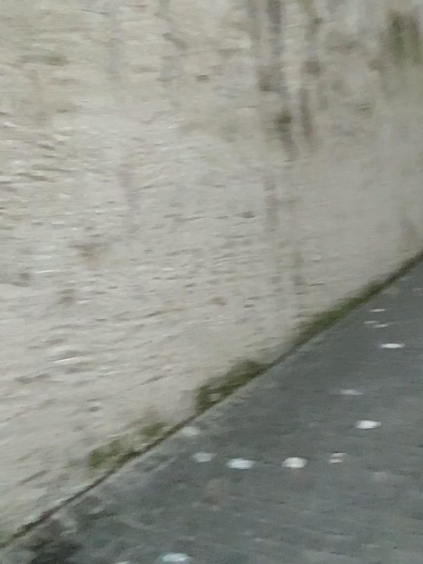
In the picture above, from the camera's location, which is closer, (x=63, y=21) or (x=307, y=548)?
(x=307, y=548)

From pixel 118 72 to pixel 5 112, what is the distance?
763mm

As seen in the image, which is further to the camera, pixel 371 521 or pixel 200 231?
pixel 200 231

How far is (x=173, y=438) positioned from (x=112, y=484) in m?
0.50

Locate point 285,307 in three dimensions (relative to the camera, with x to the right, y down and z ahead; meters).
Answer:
(0.50, 0.17, 4.41)

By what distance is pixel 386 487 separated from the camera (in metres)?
2.73

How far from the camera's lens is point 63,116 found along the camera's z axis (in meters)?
2.81

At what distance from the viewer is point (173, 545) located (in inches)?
95.7

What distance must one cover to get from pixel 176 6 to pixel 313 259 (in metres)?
2.10

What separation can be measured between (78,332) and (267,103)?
7.49ft

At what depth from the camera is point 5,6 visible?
2562 mm

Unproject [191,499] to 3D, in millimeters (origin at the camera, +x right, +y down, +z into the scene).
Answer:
(-84, 902, 2735)

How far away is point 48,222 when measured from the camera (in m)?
2.71

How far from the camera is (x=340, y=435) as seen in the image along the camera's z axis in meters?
3.24

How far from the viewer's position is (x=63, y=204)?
9.13 feet

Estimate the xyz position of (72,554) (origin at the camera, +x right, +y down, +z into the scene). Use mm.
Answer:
(-507, 993, 2410)

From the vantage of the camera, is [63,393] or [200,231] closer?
[63,393]

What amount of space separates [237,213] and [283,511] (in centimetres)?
189

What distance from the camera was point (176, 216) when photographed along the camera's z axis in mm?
3440

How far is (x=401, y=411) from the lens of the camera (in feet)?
11.4

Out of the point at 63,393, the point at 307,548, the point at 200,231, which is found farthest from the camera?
the point at 200,231

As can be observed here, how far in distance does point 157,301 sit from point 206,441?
74 centimetres

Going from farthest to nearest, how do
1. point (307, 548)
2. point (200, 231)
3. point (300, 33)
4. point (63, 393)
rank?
point (300, 33) > point (200, 231) > point (63, 393) > point (307, 548)
